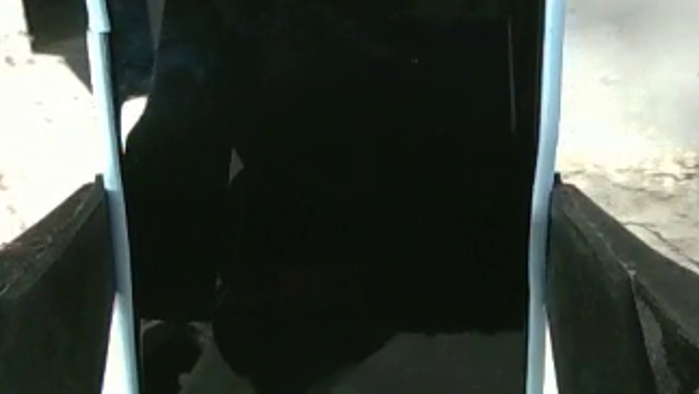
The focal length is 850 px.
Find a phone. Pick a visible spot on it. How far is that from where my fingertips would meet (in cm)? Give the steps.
Where the fingertips would meet: pixel (339, 201), depth ≈ 14.9 cm
Phone: pixel (327, 68), depth ≈ 13.0 cm
Ahead = object depth - fingertip depth = 13.0 - 14.9 = -1.9 cm
Right of the fingertips ≈ -0.1 cm
Down from the fingertips ≈ -2.3 cm
Straight-line distance = √(ahead² + right² + down²) = √((-1.9)² + (-0.1)² + (-2.3)²) = 3.0 cm
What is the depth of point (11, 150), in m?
0.513
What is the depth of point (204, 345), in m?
0.144
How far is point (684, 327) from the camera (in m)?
0.083
